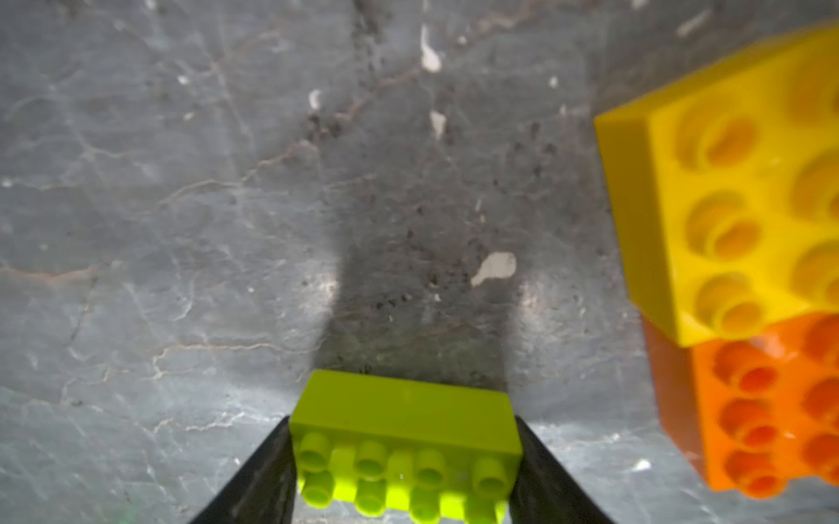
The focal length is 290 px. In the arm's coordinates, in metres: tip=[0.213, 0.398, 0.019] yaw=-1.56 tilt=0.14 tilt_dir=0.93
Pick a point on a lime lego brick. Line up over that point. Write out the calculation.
Lime lego brick: at (404, 436)
Where the gripper would land: (407, 430)
Offset right in the picture ≈ 0.000 m
Offset up in the picture ≈ 0.012 m, after correcting for the viewing angle (in raw pixels, the point is below the landing spot)
Picture right, in the arm's axes = (cos(yaw), sin(yaw)) = (cos(-1.56), sin(-1.56)) = (0.011, -1.000)
Picture up, in the arm's axes = (-sin(yaw), cos(yaw)) = (1.000, 0.011)
Move = offset right × picture right + offset up × picture up = 0.000 × (0.011, -1.000) + 0.012 × (1.000, 0.011) = (0.012, 0.000) m
Target = tip + move = (0.213, 0.398) + (0.012, 0.000) = (0.225, 0.398) m
Distance to move = √(0.012² + 0.000²) = 0.012 m
Lined up before the move (within 0.02 m)? 0.012 < 0.02, so yes
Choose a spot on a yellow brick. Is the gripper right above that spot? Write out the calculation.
Yellow brick: at (726, 190)
Where the gripper would land: (407, 430)
Offset right in the picture ≈ 0.057 m
Offset up in the picture ≈ 0.074 m
Picture right, in the arm's axes = (cos(yaw), sin(yaw)) = (cos(-1.56), sin(-1.56)) = (0.011, -1.000)
Picture up, in the arm's axes = (-sin(yaw), cos(yaw)) = (1.000, 0.011)
Move = offset right × picture right + offset up × picture up = 0.057 × (0.011, -1.000) + 0.074 × (1.000, 0.011) = (0.075, -0.056) m
Target = tip + move = (0.213, 0.398) + (0.075, -0.056) = (0.288, 0.342) m
Distance to move = √(0.075² + (-0.056)²) = 0.094 m
Lined up (within 0.02 m)? 0.094 ≥ 0.02, so no
